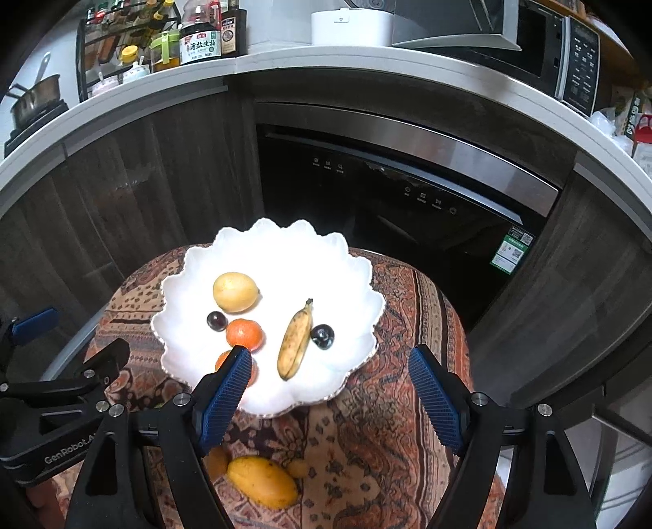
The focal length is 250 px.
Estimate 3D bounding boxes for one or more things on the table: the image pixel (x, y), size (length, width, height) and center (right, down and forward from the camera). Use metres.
- yellow mango: [234, 292]; [0.058, 0.037, 0.056]; [-0.118, 0.044, 0.320] m

